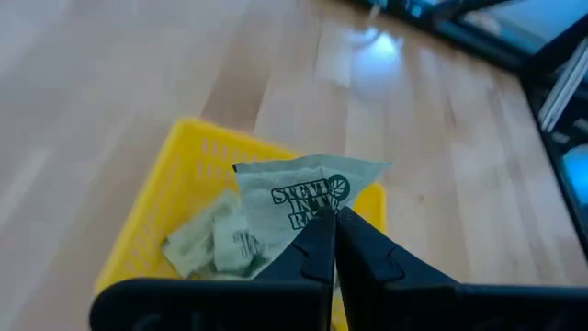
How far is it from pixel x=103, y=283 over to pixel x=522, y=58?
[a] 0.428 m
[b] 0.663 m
b
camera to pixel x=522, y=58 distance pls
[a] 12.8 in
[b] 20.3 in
b
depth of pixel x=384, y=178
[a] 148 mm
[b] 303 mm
b
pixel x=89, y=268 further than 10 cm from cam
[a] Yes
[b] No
a
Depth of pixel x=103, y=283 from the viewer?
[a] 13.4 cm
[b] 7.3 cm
a
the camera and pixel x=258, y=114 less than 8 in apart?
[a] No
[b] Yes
a
